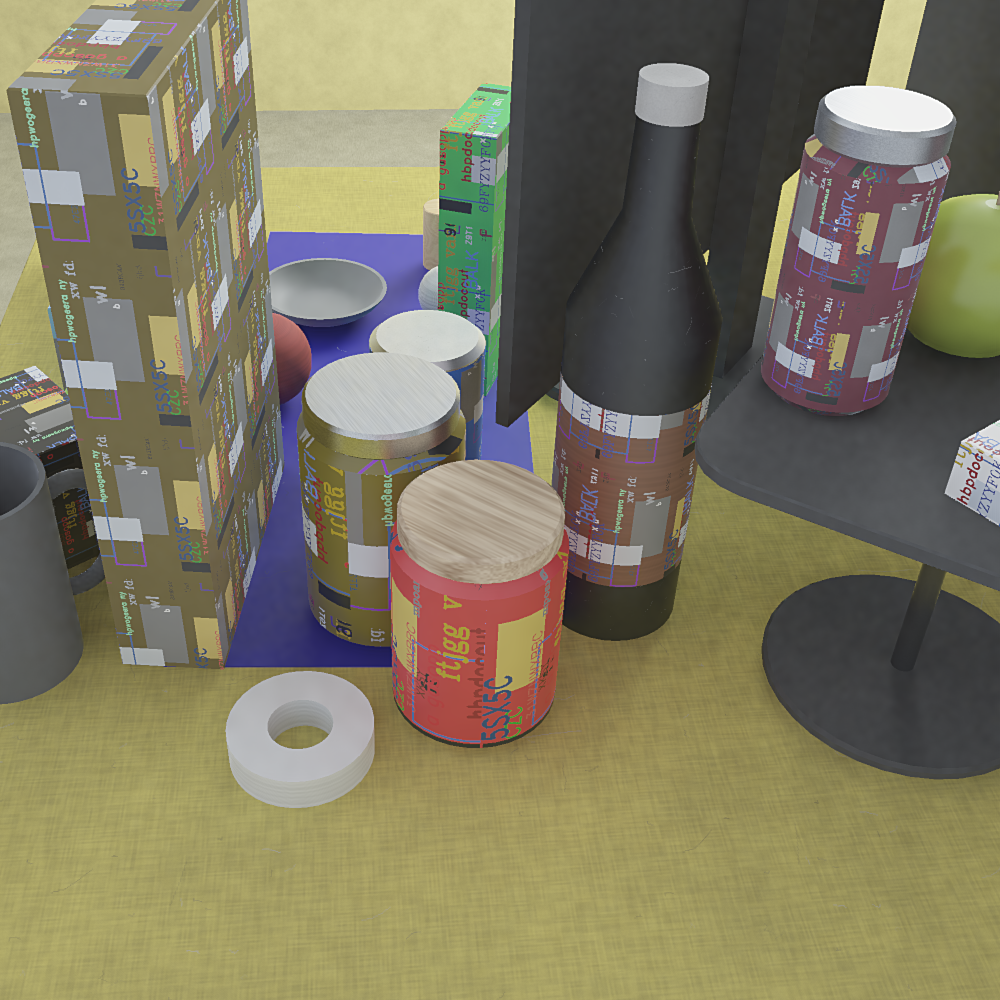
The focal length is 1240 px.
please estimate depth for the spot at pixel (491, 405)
87.1 cm
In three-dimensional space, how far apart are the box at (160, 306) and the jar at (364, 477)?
12.9 cm
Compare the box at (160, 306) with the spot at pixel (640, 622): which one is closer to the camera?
The box at (160, 306)
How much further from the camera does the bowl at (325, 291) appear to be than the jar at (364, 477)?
38.2 cm
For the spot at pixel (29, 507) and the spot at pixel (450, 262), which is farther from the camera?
The spot at pixel (450, 262)
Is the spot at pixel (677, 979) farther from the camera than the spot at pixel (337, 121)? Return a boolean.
False
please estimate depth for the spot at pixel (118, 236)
50.7 cm
